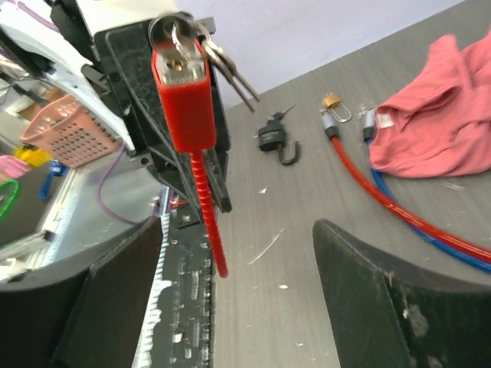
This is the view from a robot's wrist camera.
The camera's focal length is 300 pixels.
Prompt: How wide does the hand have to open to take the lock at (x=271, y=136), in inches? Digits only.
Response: 2.3

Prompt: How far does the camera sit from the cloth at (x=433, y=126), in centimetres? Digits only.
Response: 46.0

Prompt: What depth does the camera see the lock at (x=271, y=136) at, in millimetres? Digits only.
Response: 607

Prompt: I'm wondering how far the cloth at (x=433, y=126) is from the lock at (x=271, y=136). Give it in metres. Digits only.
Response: 0.277

